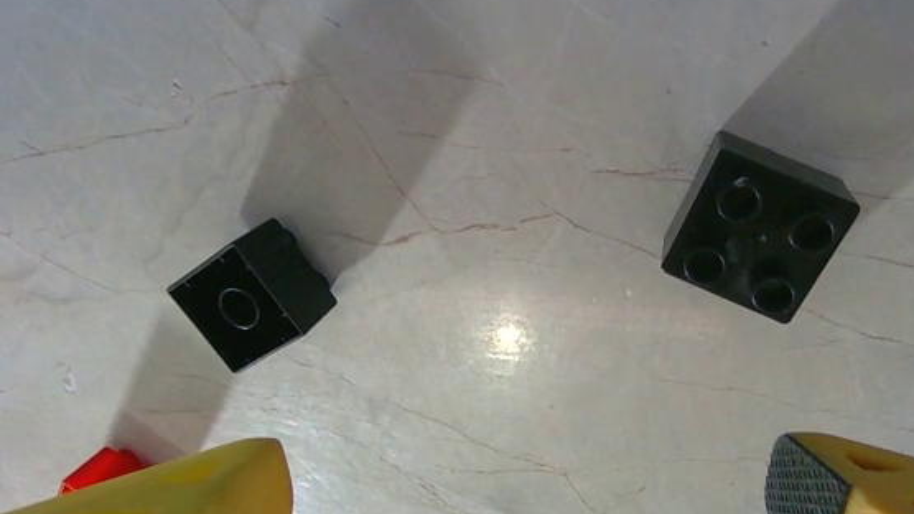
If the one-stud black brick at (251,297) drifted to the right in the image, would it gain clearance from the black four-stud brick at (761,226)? no
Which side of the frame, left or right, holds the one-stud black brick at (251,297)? left
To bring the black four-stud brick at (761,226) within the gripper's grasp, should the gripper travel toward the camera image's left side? no
